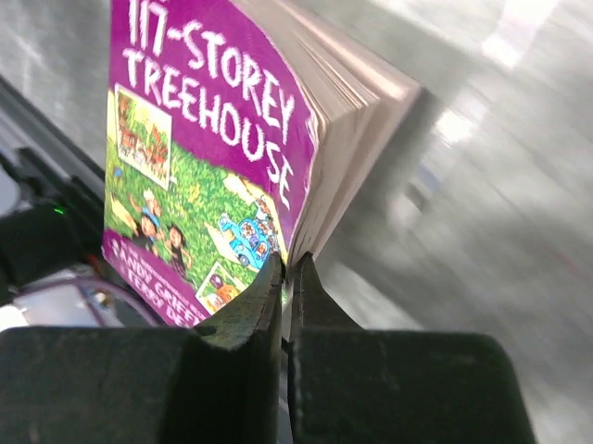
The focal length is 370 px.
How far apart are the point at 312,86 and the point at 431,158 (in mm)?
46

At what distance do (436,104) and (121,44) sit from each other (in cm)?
13.0

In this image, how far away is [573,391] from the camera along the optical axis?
0.392ft

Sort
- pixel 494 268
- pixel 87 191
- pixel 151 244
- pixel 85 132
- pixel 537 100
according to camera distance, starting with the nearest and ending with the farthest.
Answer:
pixel 537 100 < pixel 494 268 < pixel 151 244 < pixel 85 132 < pixel 87 191

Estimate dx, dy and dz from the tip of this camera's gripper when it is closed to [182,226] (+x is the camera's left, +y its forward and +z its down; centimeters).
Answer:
(5.5, 3.0, -1.5)

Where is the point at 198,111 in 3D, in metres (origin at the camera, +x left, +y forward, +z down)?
(0.041, 0.140, -0.042)

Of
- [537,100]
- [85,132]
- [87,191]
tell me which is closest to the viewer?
[537,100]

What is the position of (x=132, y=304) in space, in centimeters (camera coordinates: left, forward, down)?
(14.8, 31.4, 7.4)

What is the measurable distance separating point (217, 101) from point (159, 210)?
7.9 cm

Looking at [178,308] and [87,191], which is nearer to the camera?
[178,308]

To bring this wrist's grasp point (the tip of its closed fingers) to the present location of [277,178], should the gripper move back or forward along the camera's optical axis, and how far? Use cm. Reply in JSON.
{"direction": "back", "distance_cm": 2.4}

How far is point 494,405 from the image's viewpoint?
29 millimetres

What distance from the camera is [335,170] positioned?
0.384ft

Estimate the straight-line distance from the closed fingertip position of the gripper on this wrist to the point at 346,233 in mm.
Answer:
27

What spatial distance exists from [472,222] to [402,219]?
0.024 m

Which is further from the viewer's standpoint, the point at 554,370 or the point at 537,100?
the point at 554,370

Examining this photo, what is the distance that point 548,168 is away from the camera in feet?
0.330

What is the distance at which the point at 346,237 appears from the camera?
0.154m

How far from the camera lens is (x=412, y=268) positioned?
0.459 ft

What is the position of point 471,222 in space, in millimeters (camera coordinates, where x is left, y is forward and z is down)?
(-55, 119, 1)

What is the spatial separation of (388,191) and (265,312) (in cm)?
7.0

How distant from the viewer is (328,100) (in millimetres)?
106

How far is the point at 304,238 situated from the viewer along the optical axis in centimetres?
13.1

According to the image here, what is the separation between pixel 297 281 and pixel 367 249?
1.88 inches

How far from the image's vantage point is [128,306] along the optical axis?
336mm

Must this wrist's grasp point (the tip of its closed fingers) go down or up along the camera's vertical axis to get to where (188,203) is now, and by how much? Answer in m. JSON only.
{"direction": "up", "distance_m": 0.026}

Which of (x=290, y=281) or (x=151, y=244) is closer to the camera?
(x=290, y=281)
